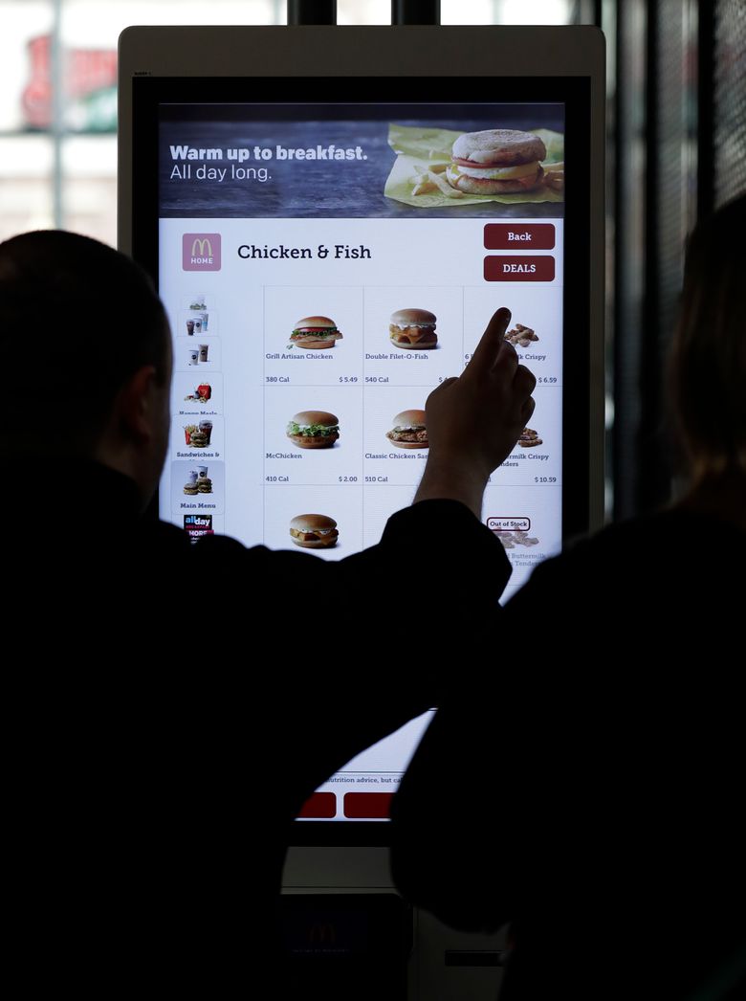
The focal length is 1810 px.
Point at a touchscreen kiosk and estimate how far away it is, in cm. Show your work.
Pixel: (363, 285)
Edge pixels: (351, 33), (387, 813)
Apparent span = sqrt((387 - 351)**2 + (813 - 33)**2) = 781 px
True span ~ 77.0 cm
Depth = focal length * true span / apparent span = 1810 * 77.0 / 781 = 178.5 cm
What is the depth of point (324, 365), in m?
1.793
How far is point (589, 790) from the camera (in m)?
1.301
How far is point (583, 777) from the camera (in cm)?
130.7
